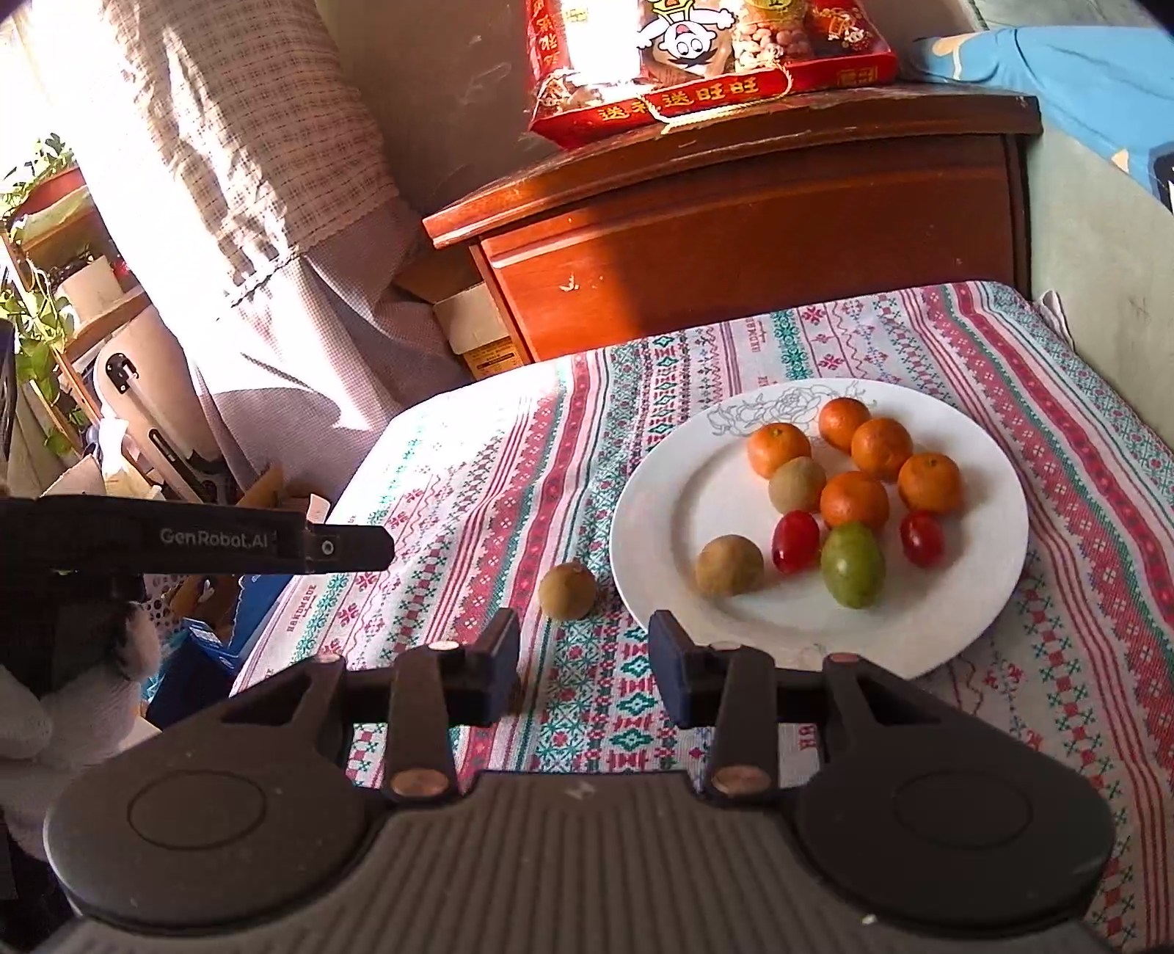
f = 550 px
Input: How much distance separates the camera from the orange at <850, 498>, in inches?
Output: 8.5 in
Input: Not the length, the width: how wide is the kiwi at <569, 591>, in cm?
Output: 2.8 cm
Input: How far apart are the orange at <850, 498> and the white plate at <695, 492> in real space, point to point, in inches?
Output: 3.6 in
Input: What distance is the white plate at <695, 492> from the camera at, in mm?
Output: 288 mm
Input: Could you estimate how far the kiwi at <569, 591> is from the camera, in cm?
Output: 24.9 cm
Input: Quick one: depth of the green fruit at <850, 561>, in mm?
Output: 193 mm
